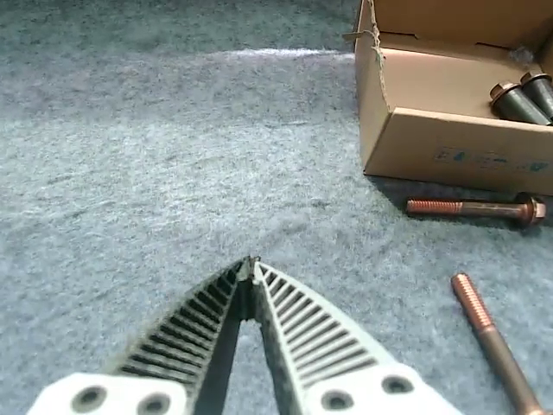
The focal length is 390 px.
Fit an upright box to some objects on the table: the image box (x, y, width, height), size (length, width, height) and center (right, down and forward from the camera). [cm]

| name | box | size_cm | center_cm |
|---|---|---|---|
| copper bolt | [406, 193, 140, 34] | [7.3, 1.8, 1.6] | [11.0, -0.1, 22.0] |

